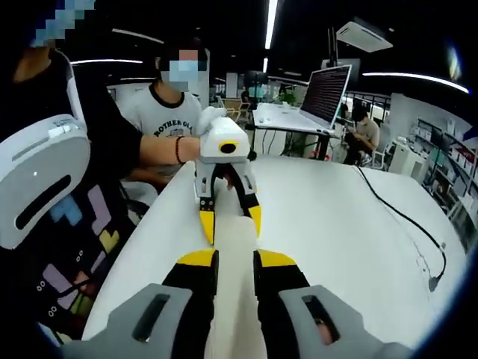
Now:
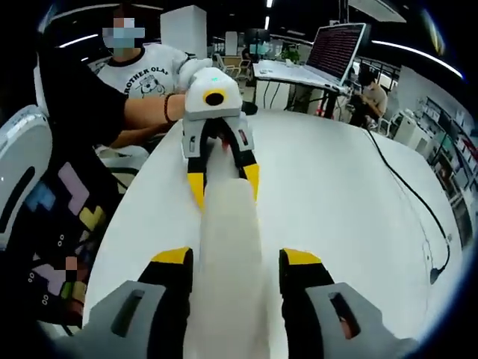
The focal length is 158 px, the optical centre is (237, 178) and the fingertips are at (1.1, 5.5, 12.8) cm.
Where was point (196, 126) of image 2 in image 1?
[206, 169]
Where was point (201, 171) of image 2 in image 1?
[211, 210]
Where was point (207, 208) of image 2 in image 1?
[215, 241]
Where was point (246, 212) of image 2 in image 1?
[250, 246]
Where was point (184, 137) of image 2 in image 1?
[196, 178]
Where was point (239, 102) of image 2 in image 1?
[247, 151]
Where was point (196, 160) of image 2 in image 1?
[207, 200]
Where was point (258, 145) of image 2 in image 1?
[259, 189]
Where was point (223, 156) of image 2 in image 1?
[229, 198]
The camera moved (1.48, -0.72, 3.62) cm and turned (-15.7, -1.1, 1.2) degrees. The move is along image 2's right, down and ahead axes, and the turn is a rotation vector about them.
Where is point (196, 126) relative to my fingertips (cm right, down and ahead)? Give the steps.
Match in image 1: (206, 169)
Lens distortion: too large to triangulate
Estimated depth ≈ 21.1 cm
Right of the camera ≈ -5.9 cm
Down from the camera ≈ -7.4 cm
Offset = (right, down, depth) − fingertips = (-5.9, -7.4, 21.1) − (1.1, 5.5, 12.8) = (-7.0, -12.9, 8.3) cm
Would the fingertips close on that exact spot? no
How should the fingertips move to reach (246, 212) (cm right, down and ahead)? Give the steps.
Match in image 1: (250, 246)
Lens distortion: too large to triangulate
Estimated depth ≈ 15.1 cm
Right of the camera = (x − centre x) × depth / focal length = (246 − 237) × 15.1 / 158 = 0.9 cm
Down from the camera = (y − centre y) × depth / focal length = (212 − 178) × 15.1 / 158 = 3.2 cm
Offset = (right, down, depth) − fingertips = (0.9, 3.2, 15.1) − (1.1, 5.5, 12.8) = (-0.2, -2.3, 2.3) cm
Would the fingertips close on that exact spot? no
